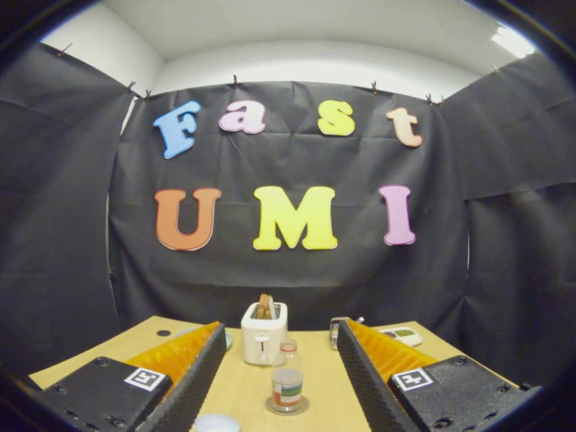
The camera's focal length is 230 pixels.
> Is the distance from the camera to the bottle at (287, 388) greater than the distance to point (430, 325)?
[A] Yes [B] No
B
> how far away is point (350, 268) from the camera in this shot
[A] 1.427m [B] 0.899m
B
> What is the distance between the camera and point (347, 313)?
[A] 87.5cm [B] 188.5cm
A
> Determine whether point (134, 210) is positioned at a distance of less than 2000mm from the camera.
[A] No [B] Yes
B
